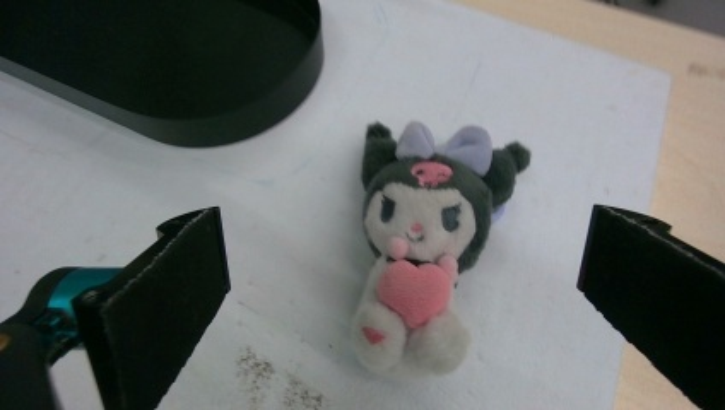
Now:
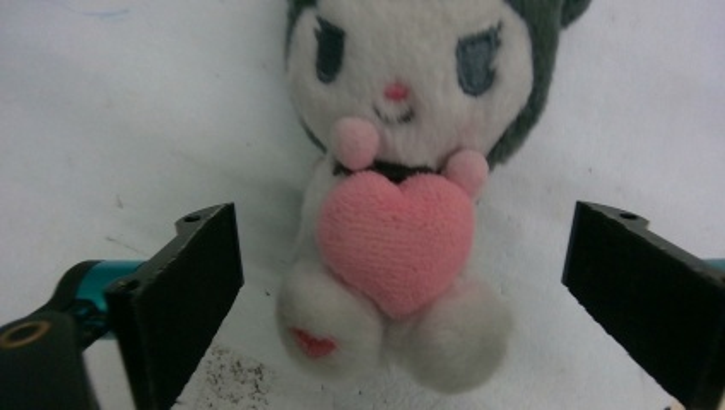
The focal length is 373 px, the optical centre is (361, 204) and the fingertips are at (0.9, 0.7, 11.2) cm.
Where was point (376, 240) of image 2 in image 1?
[406, 286]
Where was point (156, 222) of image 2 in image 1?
[269, 296]
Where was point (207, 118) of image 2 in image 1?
[307, 238]
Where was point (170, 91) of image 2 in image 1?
[288, 222]
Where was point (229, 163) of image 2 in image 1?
[316, 264]
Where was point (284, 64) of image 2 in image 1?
[363, 213]
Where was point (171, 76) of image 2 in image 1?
[290, 214]
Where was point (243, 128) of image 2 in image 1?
[325, 246]
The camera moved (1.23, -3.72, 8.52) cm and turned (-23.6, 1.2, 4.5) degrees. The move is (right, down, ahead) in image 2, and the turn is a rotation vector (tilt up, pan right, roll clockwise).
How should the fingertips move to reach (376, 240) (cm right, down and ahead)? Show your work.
In image 1: (406, 286)
Lens distortion: small
Corrected for the turn = (406, 286) rotated by (23.6, -1.2, -4.5) degrees = (398, 127)
Parallax in y = 127 - 240 = -113 px
Pixels from centre = 127 - 204 = -77 px
Depth = (focal length * move down - pixels from centre * move ahead) / parallax = (373 * (-3.72) - (-77) * 8.52) / (-113) = (-1387.56 - (-656.04)) / (-113) = -731.52 / (-113) = 6.5 cm
Right of the camera = (x - centre x) * depth / focal length = (376 - 361) * 6.5 / 373 = 0.3 cm
Down from the camera = (y - centre y) * depth / focal length = (240 - 204) * 6.5 / 373 = 0.6 cm
From the fingertips = (right, down, depth) - fingertips = (0.3, 0.6, 6.5) - (0.9, 0.7, 11.2) = (-0.6, -0.1, -4.7) cm
Between the fingers? maybe
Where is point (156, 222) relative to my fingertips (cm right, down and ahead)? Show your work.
In image 1: (269, 296)
Lens distortion: small
Corrected for the turn = (269, 296) rotated by (23.6, -1.2, -4.5) degrees = (264, 147)
Parallax in x = 264 - 156 = 108 px
Pixels from centre = 264 - 361 = -97 px
Depth = (focal length * move right - pixels from centre * move ahead) / parallax = (373 * 1.23 - (-97) * 8.52) / 108 = (458.79 - (-826.44)) / 108 = 1285.23 / 108 = 11.9 cm
Right of the camera = (x - centre x) * depth / focal length = (156 - 361) * 11.9 / 373 = -6.5 cm
Down from the camera = (y - centre y) * depth / focal length = (222 - 204) * 11.9 / 373 = 0.6 cm
From the fingertips = (right, down, depth) - fingertips = (-6.5, 0.6, 11.9) - (0.9, 0.7, 11.2) = (-7.4, -0.1, 0.7) cm
Between the fingers? no
